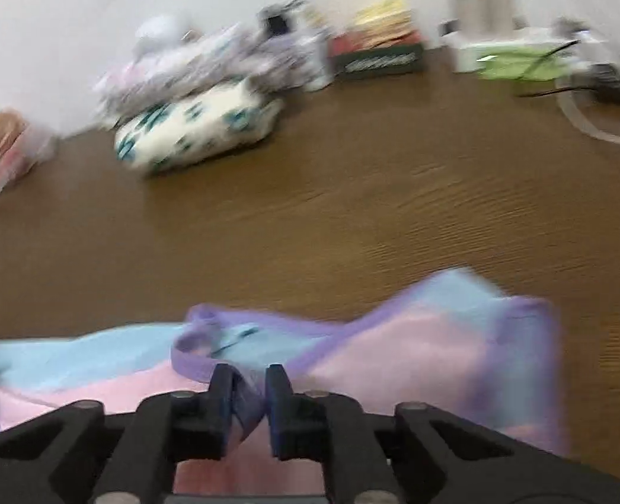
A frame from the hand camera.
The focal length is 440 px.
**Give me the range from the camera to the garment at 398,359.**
0.184 m

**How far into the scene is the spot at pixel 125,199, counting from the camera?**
0.377 m

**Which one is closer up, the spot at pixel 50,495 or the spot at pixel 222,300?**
the spot at pixel 50,495

